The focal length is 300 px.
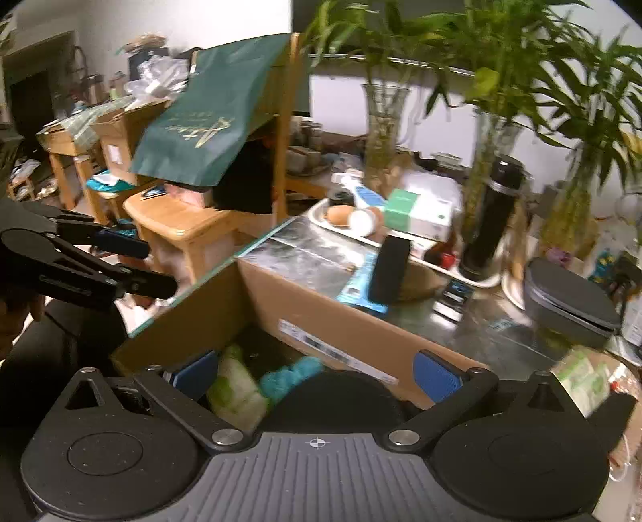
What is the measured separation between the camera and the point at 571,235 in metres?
0.480

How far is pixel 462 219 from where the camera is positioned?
57.6cm

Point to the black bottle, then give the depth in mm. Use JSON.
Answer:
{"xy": [491, 221], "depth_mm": 448}

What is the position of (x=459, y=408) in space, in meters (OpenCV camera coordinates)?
(0.036, 0.032, 0.065)

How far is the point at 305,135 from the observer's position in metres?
1.187

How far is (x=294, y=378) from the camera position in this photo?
0.280 metres

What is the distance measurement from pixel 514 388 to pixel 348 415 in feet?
0.538

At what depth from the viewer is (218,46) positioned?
2.671 ft

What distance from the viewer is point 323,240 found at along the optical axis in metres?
0.616

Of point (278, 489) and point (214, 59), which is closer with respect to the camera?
point (278, 489)

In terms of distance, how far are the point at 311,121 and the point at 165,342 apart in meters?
1.193

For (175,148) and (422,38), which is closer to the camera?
(422,38)

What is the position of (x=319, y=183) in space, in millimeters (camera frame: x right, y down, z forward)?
(6, -337, 1022)

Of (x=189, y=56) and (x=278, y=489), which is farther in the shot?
(x=189, y=56)

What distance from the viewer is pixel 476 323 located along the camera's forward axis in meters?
0.452

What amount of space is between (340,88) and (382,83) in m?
0.710

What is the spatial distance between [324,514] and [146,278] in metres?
0.194

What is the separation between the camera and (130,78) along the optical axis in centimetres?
127.8
